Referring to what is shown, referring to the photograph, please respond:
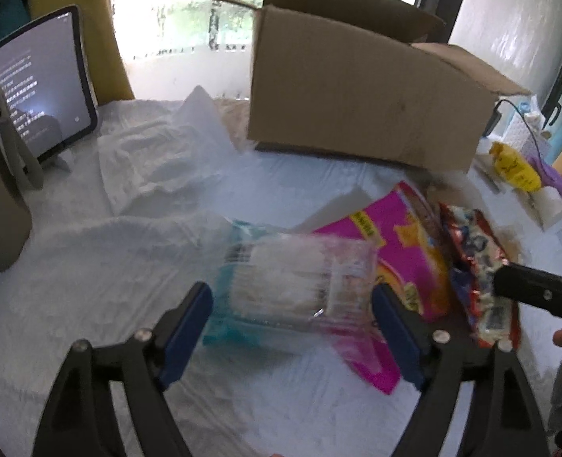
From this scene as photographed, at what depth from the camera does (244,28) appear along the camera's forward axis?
3.915 feet

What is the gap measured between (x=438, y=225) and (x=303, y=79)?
0.477 ft

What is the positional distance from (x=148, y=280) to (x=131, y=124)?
18.7 centimetres

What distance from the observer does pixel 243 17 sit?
1129mm

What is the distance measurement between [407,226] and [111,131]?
29.2 centimetres

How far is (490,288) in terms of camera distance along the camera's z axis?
3.95 inches

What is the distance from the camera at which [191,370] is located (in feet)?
0.339

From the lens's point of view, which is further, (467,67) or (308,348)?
(467,67)

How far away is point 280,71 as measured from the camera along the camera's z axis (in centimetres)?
14.7

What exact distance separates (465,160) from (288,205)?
21.8 cm

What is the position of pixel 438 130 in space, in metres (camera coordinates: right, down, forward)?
(0.152, -0.095, 0.187)

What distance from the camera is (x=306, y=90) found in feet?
0.522

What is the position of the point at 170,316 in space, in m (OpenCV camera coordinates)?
(-0.042, 0.033, 0.081)

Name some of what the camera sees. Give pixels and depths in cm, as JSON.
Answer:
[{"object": "magenta snack bag", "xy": [403, 252], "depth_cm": 13.3}, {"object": "white tablecloth", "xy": [92, 264], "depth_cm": 12.4}]

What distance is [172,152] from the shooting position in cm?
19.5

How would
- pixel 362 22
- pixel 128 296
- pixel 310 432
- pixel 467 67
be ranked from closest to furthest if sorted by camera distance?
1. pixel 310 432
2. pixel 128 296
3. pixel 467 67
4. pixel 362 22

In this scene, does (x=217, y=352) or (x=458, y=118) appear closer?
(x=217, y=352)

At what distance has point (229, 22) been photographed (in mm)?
1139
